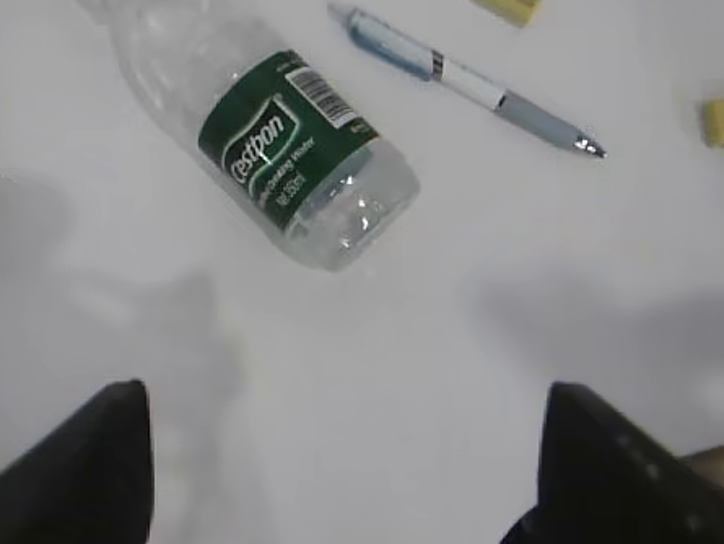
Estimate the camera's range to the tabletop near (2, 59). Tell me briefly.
Approximately 36.2 centimetres.

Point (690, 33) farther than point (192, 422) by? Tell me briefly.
Point (690, 33) sits 6.3 centimetres further back.

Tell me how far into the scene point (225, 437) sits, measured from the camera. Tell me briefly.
Maybe 33.6 centimetres.

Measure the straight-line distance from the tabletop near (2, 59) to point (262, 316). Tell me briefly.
Somewhere around 17.1 centimetres.

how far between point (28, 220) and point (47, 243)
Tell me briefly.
approx 1.4 centimetres

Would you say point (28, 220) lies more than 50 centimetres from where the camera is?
No

